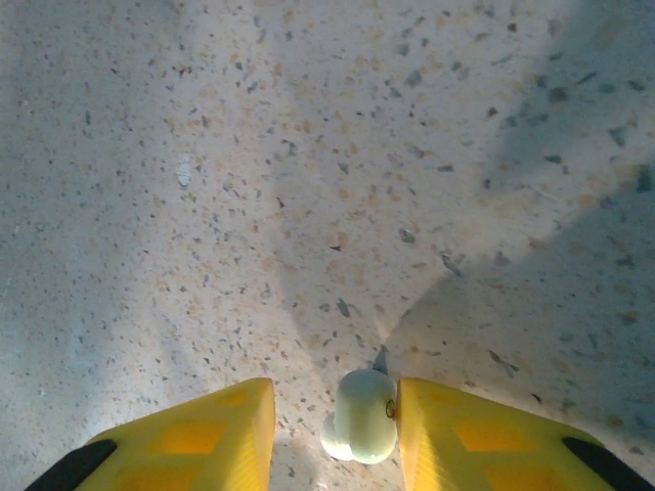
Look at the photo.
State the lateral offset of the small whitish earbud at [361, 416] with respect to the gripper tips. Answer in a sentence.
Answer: The arm's lateral step to align the jaws with the small whitish earbud at [361, 416] is 0.6 cm right.
